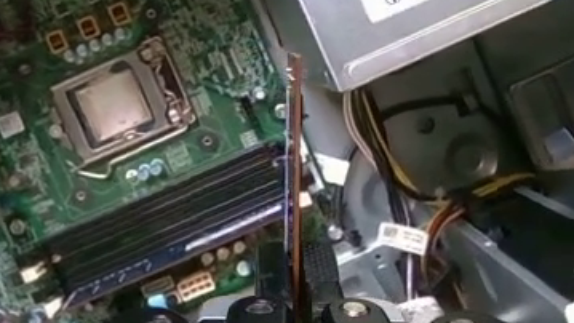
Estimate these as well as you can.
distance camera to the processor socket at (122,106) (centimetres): 33.9
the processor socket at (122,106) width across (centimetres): 6.8
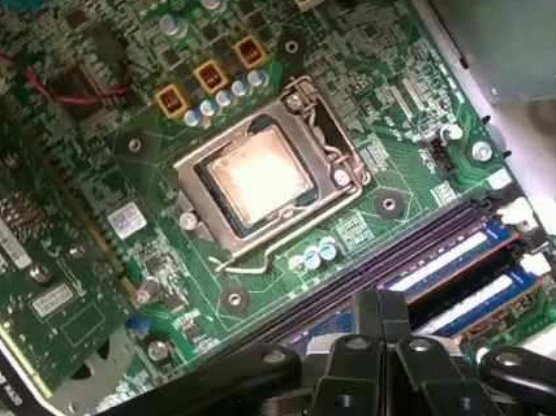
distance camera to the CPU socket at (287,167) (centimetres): 20.4
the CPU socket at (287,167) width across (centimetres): 6.8
